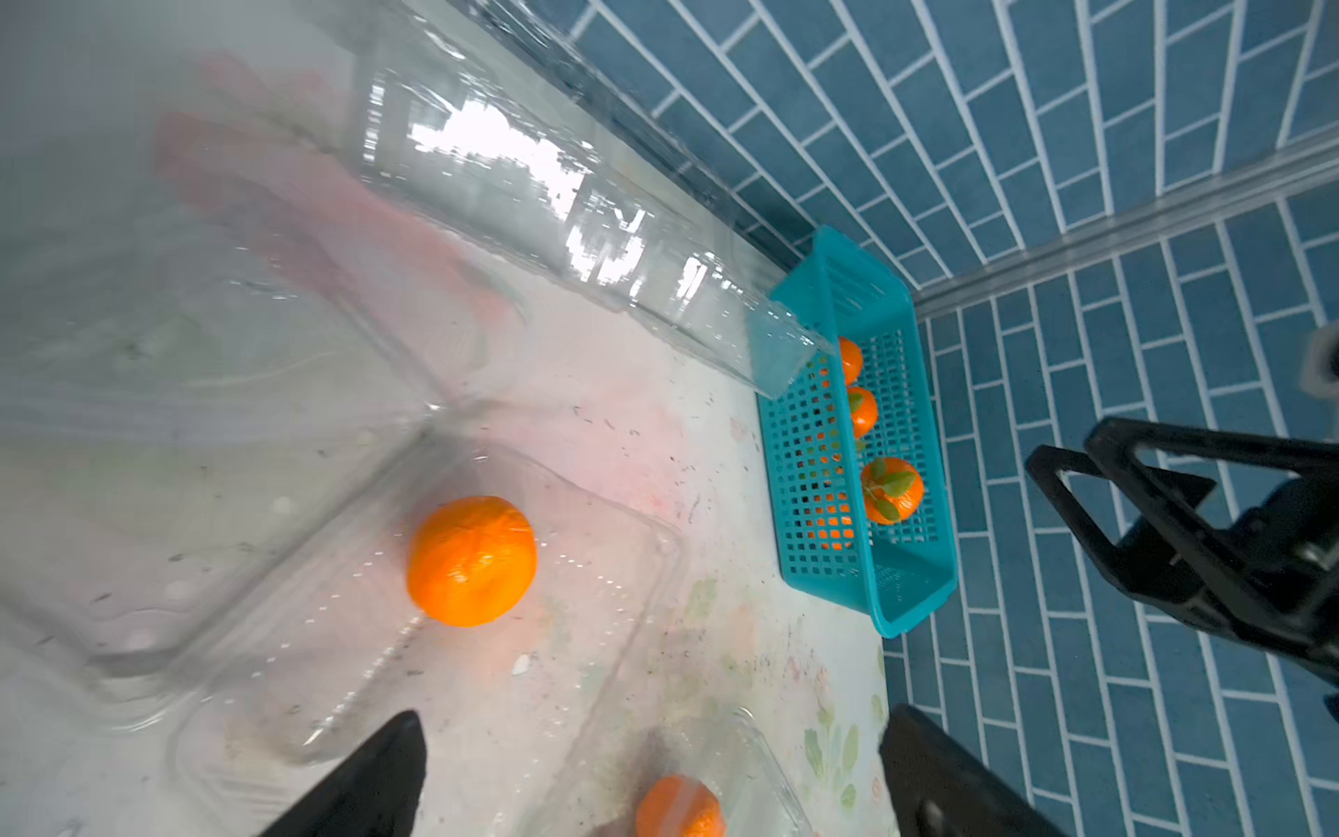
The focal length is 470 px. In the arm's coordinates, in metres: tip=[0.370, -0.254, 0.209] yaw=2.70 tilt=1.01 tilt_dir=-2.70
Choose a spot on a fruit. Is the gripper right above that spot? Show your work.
Fruit: pixel (471, 553)
Spot straight below the gripper: (371, 631)
Error right in the image ~ 0.020 m
Error up in the image ~ 0.034 m
Image right, in the arm's axes = (cos(yaw), sin(yaw)) = (cos(2.70), sin(2.70)) = (-0.904, 0.427)
Image up, in the arm's axes = (-sin(yaw), cos(yaw)) = (-0.427, -0.904)
Move = error right * image right + error up * image up = 0.020 * (-0.904, 0.427) + 0.034 * (-0.427, -0.904) = (-0.033, -0.022) m
Goal = tip + move = (0.370, -0.254) + (-0.033, -0.022) = (0.337, -0.276) m
Distance to move = sqrt((-0.033)**2 + (-0.022)**2) = 0.040 m
Lined up (within 0.02 m)? 0.040 >= 0.02, so no
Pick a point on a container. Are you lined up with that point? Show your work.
Container: pixel (825, 556)
Spot straight below the gripper: (371, 631)
Error right in the image ~ 0.355 m
Error up in the image ~ 0.038 m
Image right, in the arm's axes = (cos(yaw), sin(yaw)) = (cos(2.70), sin(2.70)) = (-0.904, 0.427)
Image up, in the arm's axes = (-sin(yaw), cos(yaw)) = (-0.427, -0.904)
Move = error right * image right + error up * image up = 0.355 * (-0.904, 0.427) + 0.038 * (-0.427, -0.904) = (-0.337, 0.117) m
Goal = tip + move = (0.370, -0.254) + (-0.337, 0.117) = (0.033, -0.137) m
Distance to move = sqrt((-0.337)**2 + 0.117**2) = 0.357 m
Lined up (within 0.02 m)? 0.357 >= 0.02, so no
